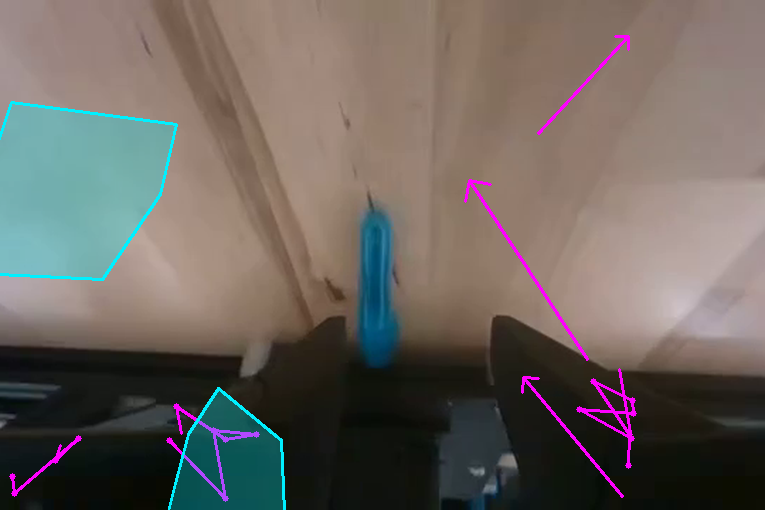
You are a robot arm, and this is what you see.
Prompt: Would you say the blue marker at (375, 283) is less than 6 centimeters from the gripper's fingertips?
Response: Yes.

